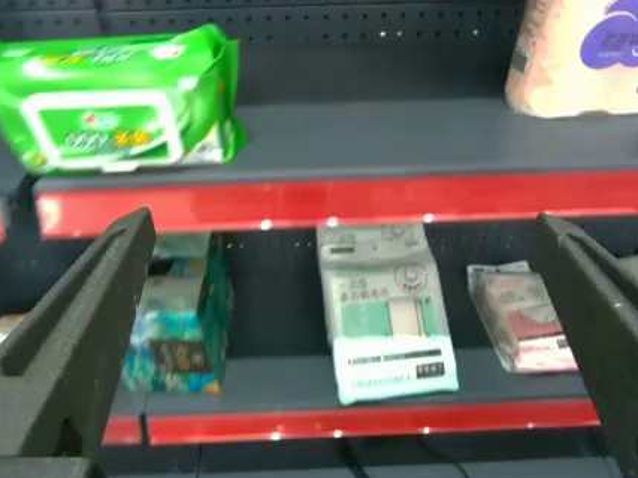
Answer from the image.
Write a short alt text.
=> Packaged goods on dark, red-edged shelves, seen between two gripper fingers.
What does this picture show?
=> A gripper's two dark fingers face dark shelves with red edges that hold several packaged goods.
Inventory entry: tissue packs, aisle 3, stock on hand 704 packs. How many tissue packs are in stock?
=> 704 packs
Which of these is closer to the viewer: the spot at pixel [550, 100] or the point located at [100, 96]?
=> The point located at [100, 96]
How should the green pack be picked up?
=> Grip it gently by its sides, since the soft wrapping can crumple.
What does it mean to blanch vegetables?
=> Boil briefly, then chill in ice water
